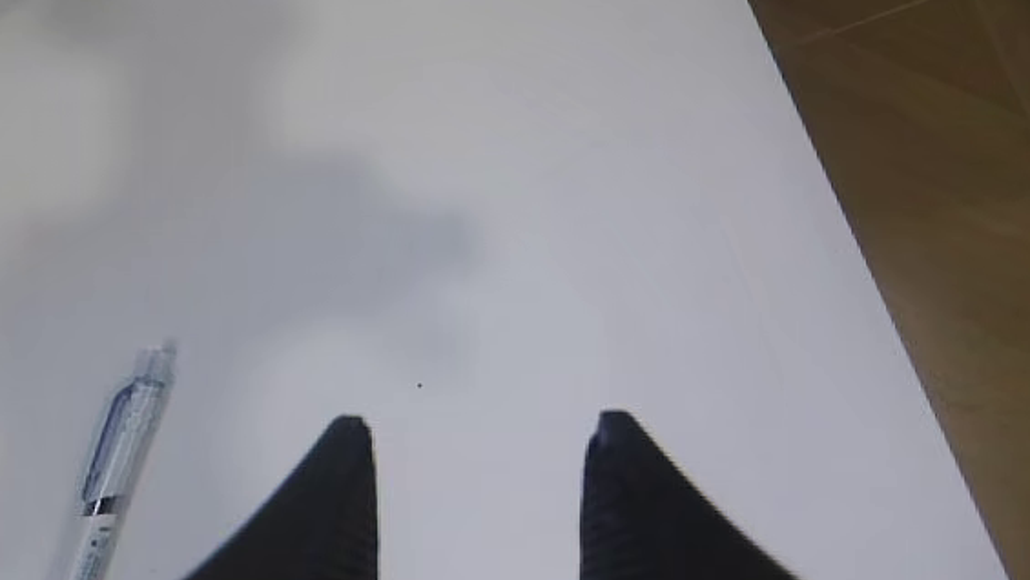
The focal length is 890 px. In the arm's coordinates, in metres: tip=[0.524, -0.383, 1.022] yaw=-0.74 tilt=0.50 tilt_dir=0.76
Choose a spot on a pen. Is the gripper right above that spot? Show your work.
Pen: at (135, 409)
Spot straight below the gripper: (443, 356)
Gap right in the picture ≈ -0.115 m
Gap up in the picture ≈ -0.017 m
Picture right, in the arm's axes = (cos(yaw), sin(yaw)) = (cos(-0.74), sin(-0.74)) = (0.738, -0.674)
Picture up, in the arm's axes = (-sin(yaw), cos(yaw)) = (0.674, 0.738)
Move = gap right × picture right + gap up × picture up = -0.115 × (0.738, -0.674) + (-0.017) × (0.674, 0.738) = (-0.096, 0.065) m
Goal = tip + move = (0.524, -0.383) + (-0.096, 0.065) = (0.428, -0.318) m
Length of the move = √((-0.096)² + 0.065²) = 0.116 m
Lined up (within 0.02 m)? 0.116 ≥ 0.02, so no
